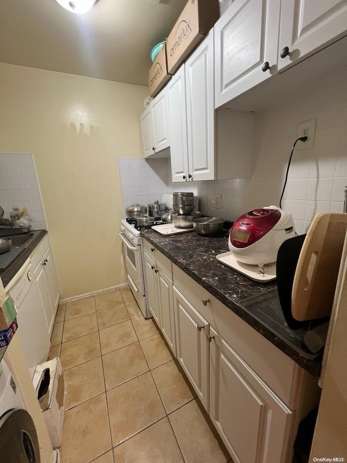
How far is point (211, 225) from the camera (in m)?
1.354
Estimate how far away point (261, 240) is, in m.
0.808
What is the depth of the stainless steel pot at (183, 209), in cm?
163.1
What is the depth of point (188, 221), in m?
1.569
